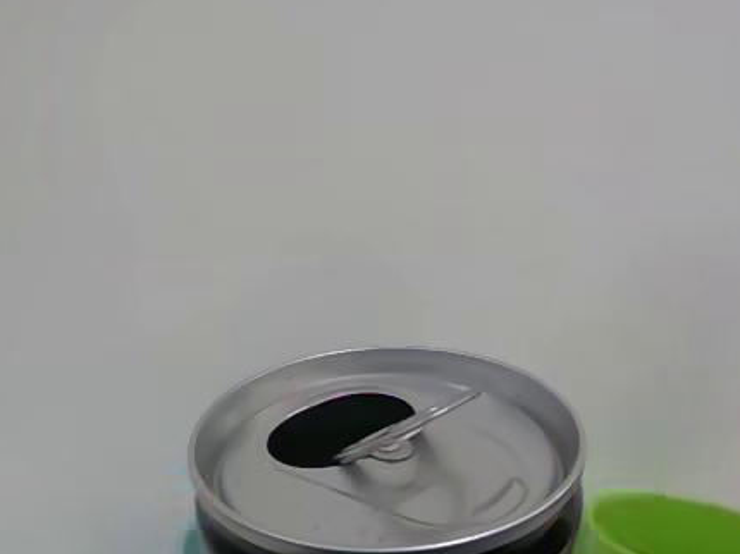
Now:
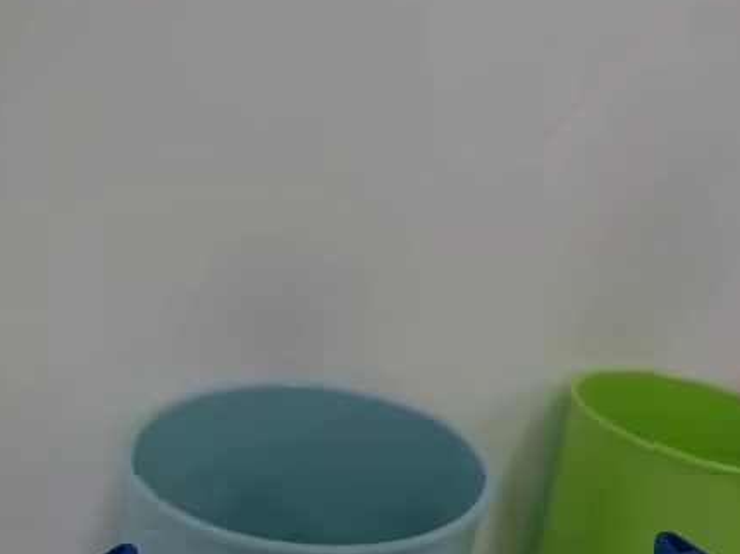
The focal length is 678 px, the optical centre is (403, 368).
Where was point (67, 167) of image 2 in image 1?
[166, 319]
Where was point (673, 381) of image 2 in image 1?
[703, 511]
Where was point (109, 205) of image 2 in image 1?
[194, 347]
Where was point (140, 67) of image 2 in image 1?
[224, 246]
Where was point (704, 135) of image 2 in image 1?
[721, 284]
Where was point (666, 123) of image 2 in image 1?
[681, 275]
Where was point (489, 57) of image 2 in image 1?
[509, 227]
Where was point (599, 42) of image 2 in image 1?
[610, 211]
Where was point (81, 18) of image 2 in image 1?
[184, 213]
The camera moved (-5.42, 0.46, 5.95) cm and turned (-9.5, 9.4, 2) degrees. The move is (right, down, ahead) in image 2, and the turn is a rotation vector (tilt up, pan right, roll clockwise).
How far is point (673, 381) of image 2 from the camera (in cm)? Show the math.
Match in image 1: (703, 511)
Lens distortion: small
With the camera's turn undone = (703, 511) rotated by (9.5, -9.4, -2) degrees = (576, 384)
Parallax in x = 576 - 673 = -97 px
Pixels from centre = 576 - 403 = 173 px
Depth = (focal length * move right - pixels from centre * move ahead) / parallax = (678 * (-5.42) - 173 * 5.95) / (-97) = (-3674.76 - 1029.35) / (-97) = -4704.11 / (-97) = 48.5 cm
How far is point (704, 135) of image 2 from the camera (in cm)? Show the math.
Match in image 1: (721, 284)
Lens distortion: small
With the camera's turn undone = (721, 284) rotated by (9.5, -9.4, -2) degrees = (597, 166)
Parallax in x = 597 - 704 = -107 px
Pixels from centre = 597 - 403 = 194 px
Depth = (focal length * move right - pixels from centre * move ahead) / parallax = (678 * (-5.42) - 194 * 5.95) / (-107) = (-3674.76 - 1154.3) / (-107) = -4829.06 / (-107) = 45.1 cm
